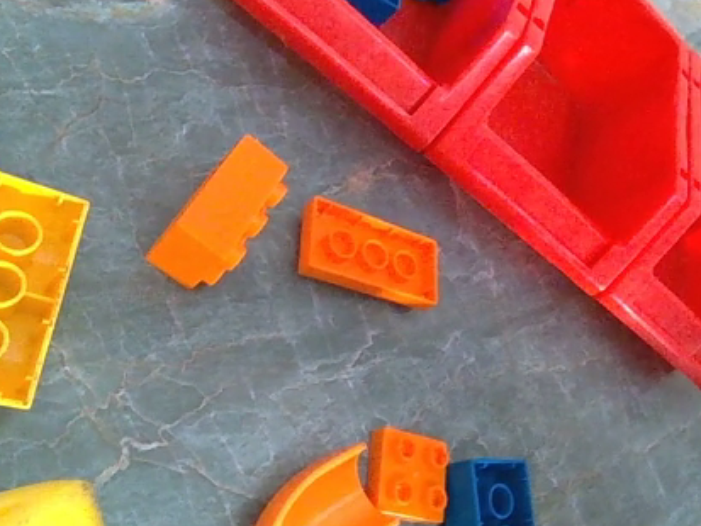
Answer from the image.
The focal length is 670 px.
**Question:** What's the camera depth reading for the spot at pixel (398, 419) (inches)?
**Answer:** approximately 10.7 inches

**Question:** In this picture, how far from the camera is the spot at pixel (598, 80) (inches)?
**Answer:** approximately 16.7 inches

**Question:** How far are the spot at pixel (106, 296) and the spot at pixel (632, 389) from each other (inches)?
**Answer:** approximately 11.3 inches

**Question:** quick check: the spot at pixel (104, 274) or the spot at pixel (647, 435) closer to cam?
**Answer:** the spot at pixel (104, 274)

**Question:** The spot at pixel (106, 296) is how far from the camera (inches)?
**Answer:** approximately 8.9 inches

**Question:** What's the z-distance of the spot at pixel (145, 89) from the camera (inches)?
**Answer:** approximately 10.3 inches

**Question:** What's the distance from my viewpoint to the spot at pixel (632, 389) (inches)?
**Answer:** approximately 14.5 inches

